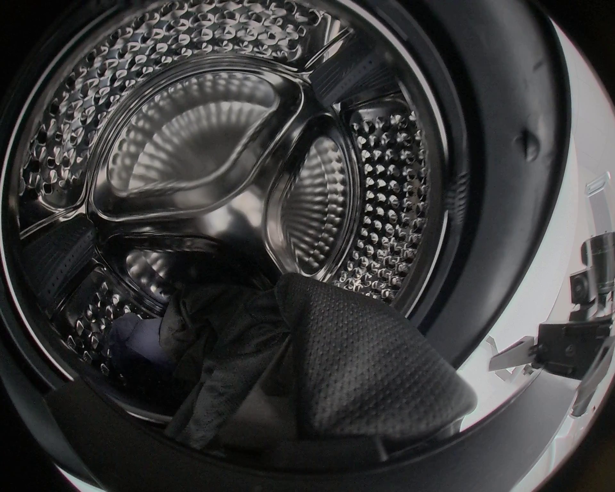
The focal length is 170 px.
<question>Find the distance between the drum at (192, 142) and the camera. Tell me briefly.</question>
<answer>The depth at the drum at (192, 142) is 0.168 metres.</answer>
<question>I want to know how far pixel (234, 158) is from the camera. Tell me briefly.</question>
<answer>Pixel (234, 158) sits 0.192 metres from the camera.</answer>
<question>Tell me the distance between the camera and pixel (205, 141). Tell me briefly.</question>
<answer>Pixel (205, 141) has a depth from the camera of 0.175 metres.</answer>
<question>From this vantage point, how far off is pixel (267, 109)? Tell me briefly.</question>
<answer>The picture puts pixel (267, 109) at a depth of 0.195 metres.</answer>
<question>Where along the depth axis is pixel (218, 158), counting from the camera? Tell me briefly.</question>
<answer>The depth at pixel (218, 158) is 0.185 metres.</answer>
<question>what is distance of pixel (207, 136) to the camera
Tell me briefly.</question>
<answer>The distance between the lens and pixel (207, 136) is 0.174 metres.</answer>
<question>Pixel (207, 137) is how far from the drum at (192, 142)? Use a full sentence.</question>
<answer>The straight-line distance between the drum at (192, 142) and pixel (207, 137) is 0.021 metres.</answer>
